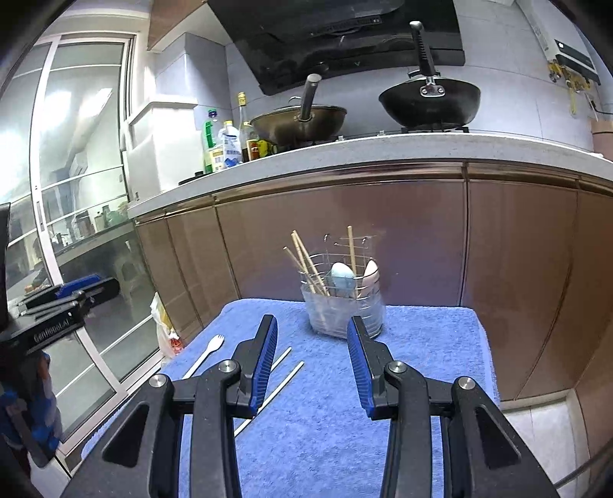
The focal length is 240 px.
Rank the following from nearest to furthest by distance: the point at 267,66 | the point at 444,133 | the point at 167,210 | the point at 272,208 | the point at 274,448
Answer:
the point at 274,448 → the point at 444,133 → the point at 272,208 → the point at 167,210 → the point at 267,66

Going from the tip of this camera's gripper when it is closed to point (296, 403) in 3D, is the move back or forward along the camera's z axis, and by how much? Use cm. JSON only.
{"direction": "forward", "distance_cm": 16.5}

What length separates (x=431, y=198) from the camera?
14.57 inches

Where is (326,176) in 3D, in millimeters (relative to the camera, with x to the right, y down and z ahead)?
(26, -158, 425)

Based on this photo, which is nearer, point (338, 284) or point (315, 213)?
point (338, 284)

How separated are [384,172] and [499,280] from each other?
0.318 m

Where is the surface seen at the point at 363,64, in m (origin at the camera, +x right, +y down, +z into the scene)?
(0.203, -0.775, 0.674)

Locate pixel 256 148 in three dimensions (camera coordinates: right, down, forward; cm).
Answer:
(-21.8, -44.1, 83.0)

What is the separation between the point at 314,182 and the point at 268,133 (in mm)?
373

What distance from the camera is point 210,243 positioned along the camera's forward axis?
61.7cm

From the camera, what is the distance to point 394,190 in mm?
390

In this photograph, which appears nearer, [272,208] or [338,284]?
[338,284]

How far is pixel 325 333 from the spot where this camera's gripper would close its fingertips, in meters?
0.315

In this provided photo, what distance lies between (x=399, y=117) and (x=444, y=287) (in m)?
0.485

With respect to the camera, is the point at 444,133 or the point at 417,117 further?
the point at 417,117

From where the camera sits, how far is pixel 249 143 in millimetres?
795

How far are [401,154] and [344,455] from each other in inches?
17.64

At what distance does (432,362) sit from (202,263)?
2.132 feet

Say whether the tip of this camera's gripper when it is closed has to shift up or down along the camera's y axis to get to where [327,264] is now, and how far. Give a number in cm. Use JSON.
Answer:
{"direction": "up", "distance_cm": 3.1}

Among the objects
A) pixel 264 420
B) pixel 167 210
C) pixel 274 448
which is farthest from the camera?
pixel 167 210

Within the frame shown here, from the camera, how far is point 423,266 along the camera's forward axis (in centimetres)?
42.6

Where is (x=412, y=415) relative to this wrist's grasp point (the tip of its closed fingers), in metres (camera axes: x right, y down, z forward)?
(0.028, 0.009, -0.076)

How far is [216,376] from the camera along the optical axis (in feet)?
0.230

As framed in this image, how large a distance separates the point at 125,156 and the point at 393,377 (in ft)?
4.421

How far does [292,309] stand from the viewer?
538mm

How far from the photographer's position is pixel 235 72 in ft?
2.972

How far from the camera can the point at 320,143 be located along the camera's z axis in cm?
70.7
